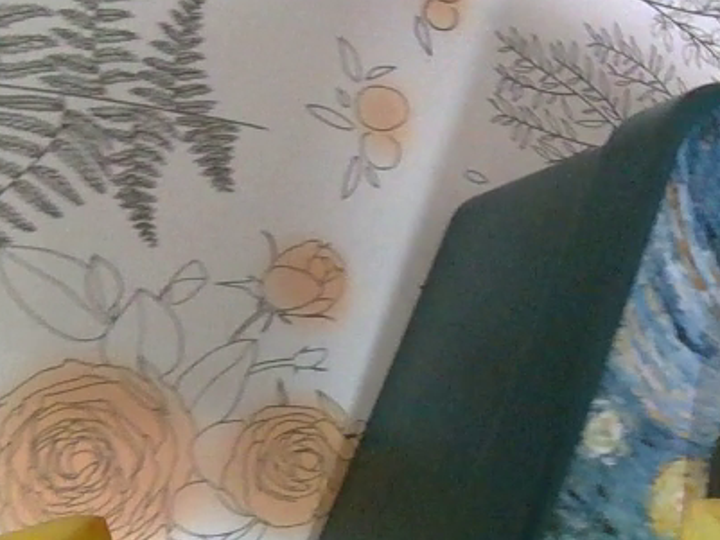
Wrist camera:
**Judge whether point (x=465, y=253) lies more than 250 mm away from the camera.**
No.

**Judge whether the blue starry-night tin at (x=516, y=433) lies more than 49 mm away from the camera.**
Yes.

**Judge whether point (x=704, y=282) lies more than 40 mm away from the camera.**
Yes.

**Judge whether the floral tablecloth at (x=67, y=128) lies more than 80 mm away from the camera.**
Yes.

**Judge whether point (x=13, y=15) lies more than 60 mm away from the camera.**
Yes.

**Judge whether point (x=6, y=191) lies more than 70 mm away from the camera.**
Yes.

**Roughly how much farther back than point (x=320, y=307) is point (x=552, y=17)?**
27 mm.

